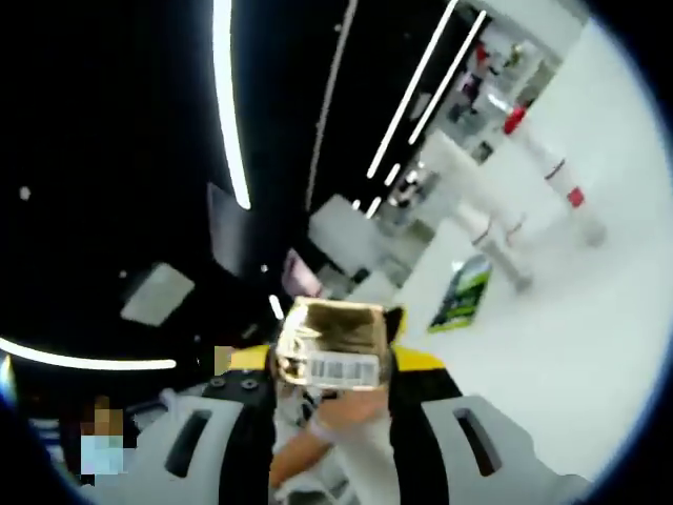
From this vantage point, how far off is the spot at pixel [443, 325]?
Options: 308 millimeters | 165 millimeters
308 millimeters
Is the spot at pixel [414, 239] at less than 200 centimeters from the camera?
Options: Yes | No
No
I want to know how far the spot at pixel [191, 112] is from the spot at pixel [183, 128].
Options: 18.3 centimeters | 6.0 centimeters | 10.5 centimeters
18.3 centimeters
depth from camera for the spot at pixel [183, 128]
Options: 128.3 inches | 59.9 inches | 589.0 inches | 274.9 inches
59.9 inches
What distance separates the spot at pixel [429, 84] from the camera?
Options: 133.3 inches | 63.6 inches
133.3 inches
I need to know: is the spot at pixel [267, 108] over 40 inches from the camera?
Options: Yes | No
Yes
